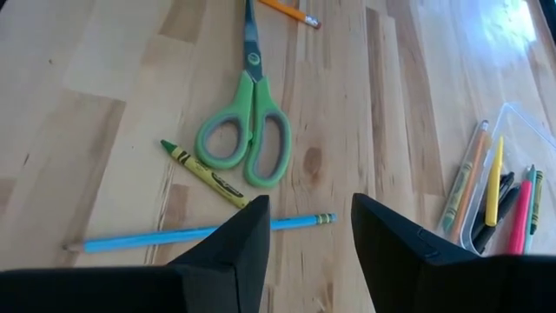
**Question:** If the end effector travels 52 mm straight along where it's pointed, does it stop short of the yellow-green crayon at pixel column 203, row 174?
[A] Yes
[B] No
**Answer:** A

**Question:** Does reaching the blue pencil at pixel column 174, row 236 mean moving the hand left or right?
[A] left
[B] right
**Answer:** A

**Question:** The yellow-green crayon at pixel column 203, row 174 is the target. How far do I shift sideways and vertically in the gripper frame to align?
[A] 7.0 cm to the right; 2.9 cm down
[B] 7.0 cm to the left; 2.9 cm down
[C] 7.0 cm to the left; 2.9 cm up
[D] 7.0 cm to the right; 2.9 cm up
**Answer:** B

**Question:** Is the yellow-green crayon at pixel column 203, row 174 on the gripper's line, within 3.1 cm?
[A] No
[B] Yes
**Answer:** A

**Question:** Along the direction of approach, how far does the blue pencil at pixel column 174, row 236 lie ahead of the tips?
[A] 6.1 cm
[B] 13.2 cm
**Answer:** A

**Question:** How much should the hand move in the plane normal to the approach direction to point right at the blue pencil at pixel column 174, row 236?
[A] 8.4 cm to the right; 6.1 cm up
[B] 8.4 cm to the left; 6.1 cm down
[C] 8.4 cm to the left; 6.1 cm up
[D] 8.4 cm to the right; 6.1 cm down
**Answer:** B

